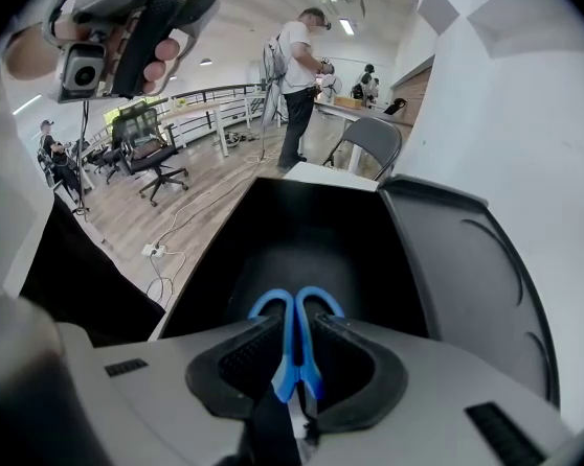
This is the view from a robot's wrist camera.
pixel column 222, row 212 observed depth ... 4 feet
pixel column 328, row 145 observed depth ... 8 feet
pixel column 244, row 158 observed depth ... 7 feet
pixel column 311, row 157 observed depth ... 7 feet
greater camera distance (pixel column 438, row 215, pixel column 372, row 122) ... Pixel column 372, row 122
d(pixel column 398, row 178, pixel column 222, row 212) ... 5 feet
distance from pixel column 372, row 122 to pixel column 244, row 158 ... 6 feet
